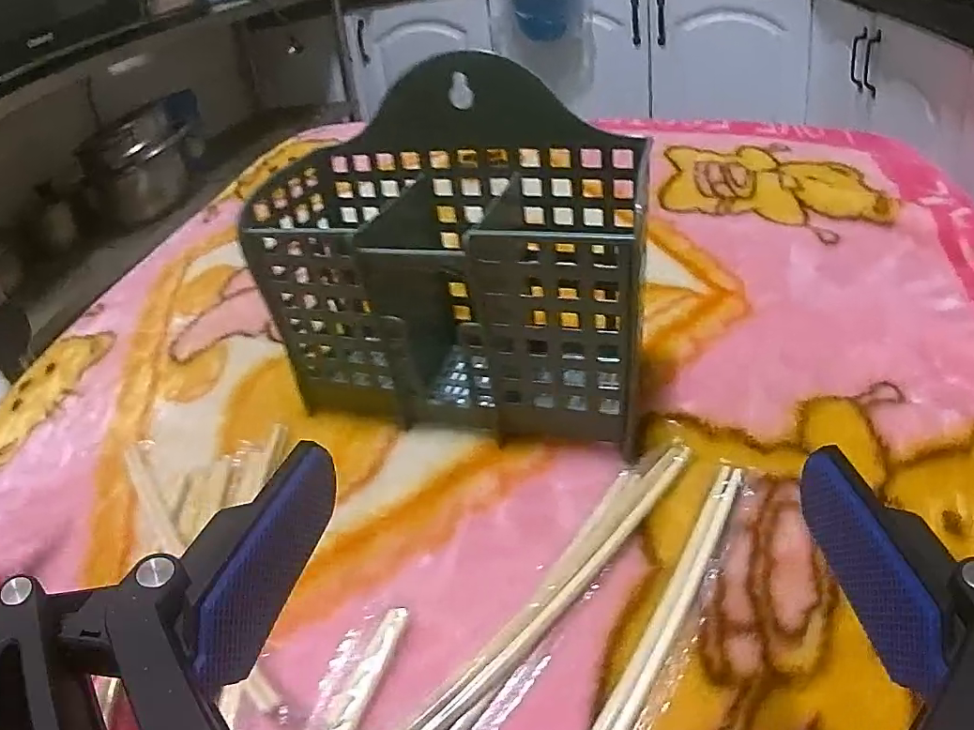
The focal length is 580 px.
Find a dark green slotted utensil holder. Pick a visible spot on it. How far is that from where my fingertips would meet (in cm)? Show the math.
Where the fingertips would meet: at (573, 450), depth ≈ 12.9 cm
Dark green slotted utensil holder: at (445, 266), depth ≈ 21.6 cm
Ahead = object depth − fingertip depth = 21.6 − 12.9 = 8.7 cm
Right of the fingertips ≈ -4.8 cm
Down from the fingertips ≈ -4.6 cm
Total distance = √(ahead² + right² + down²) = √(8.7² + (-4.8)² + (-4.6)²) = 10.9 cm
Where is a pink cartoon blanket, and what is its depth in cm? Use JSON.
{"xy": [831, 291], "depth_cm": 34.4}
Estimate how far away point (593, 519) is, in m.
0.220
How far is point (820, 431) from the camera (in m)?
0.249
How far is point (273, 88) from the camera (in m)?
1.542
